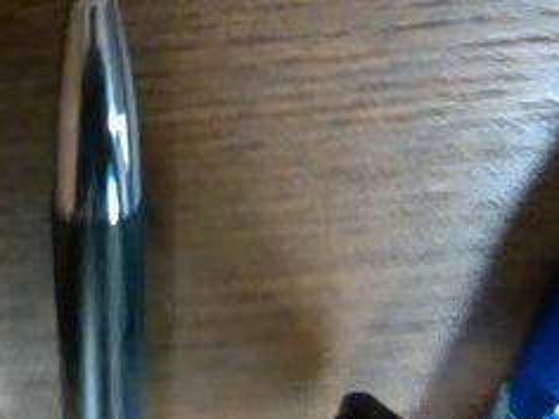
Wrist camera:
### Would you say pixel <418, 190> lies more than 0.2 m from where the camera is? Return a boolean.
False

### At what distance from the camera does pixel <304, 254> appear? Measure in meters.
0.090 m.

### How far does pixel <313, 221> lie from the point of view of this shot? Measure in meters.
0.087 m.

